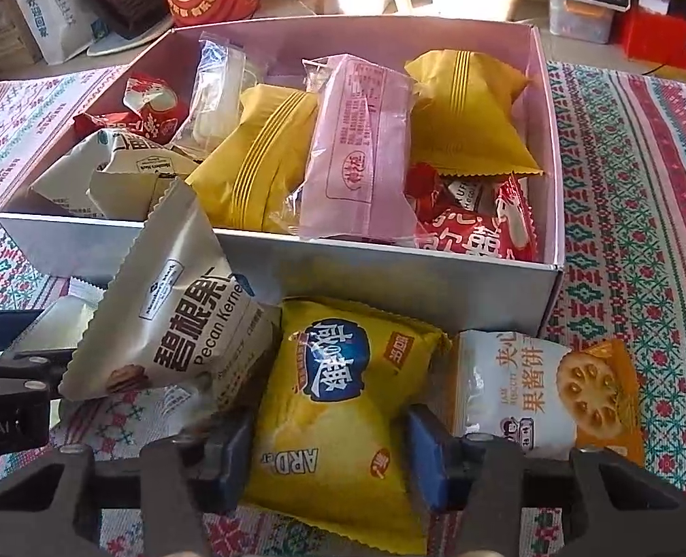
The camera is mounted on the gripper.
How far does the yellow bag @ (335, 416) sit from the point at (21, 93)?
46.7 centimetres.

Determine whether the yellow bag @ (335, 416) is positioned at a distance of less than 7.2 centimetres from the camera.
No.

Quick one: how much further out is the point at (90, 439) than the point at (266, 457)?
3.8 centimetres.

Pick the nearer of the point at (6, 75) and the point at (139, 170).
The point at (139, 170).

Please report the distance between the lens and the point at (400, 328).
16.3 centimetres.

